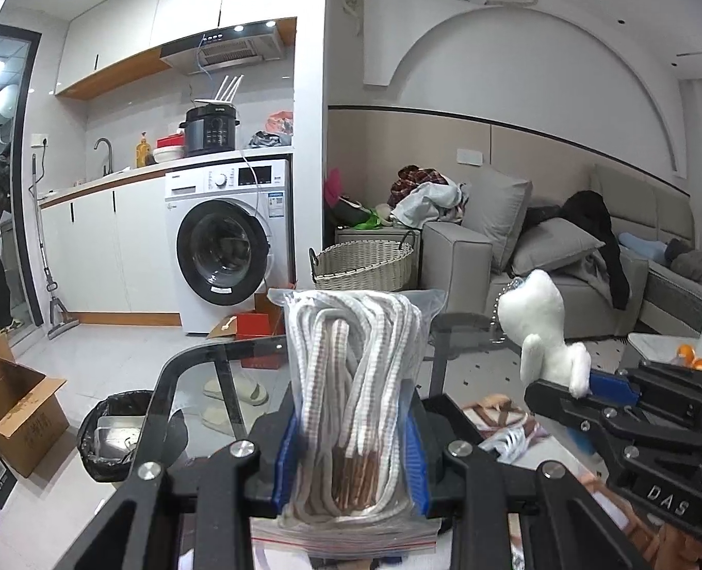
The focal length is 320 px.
how far away is point (338, 511) from the camera in this shot
The camera is 0.090 m from point (338, 511).
Need to know if point (193, 486) is further from the camera than point (609, 317).
No.
Which is closer to where the photo was taken from, point (270, 420) or point (226, 187)?
Point (270, 420) is closer.
Depth estimate for point (403, 478), please.
Depth: 0.093 m.
